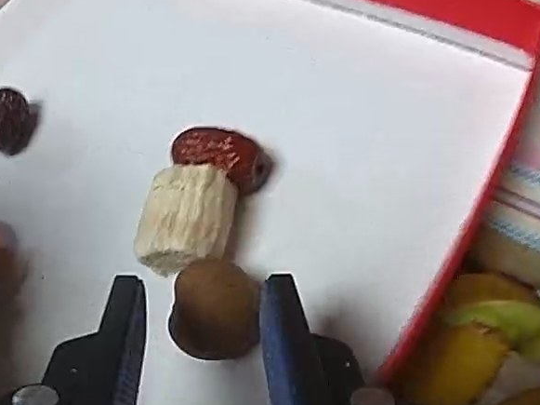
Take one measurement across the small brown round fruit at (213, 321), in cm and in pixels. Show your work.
Physical size ≈ 2.6 cm
Edges: (213, 360), (215, 258)
Size in pixels = √((215 - 213)² + (360 - 258)²) = 102 px
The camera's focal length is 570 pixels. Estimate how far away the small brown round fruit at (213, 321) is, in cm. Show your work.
Distance = focal length · physical size / size in pixels = 570 · 2.6 / 102 = 14.5 cm
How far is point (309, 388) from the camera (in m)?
0.083
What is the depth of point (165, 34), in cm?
23.1
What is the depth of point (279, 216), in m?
0.166
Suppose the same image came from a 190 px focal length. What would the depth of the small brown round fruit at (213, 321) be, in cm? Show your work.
Distance = focal length · physical size / size in pixels = 190 · 2.6 / 102 = 4.8 cm
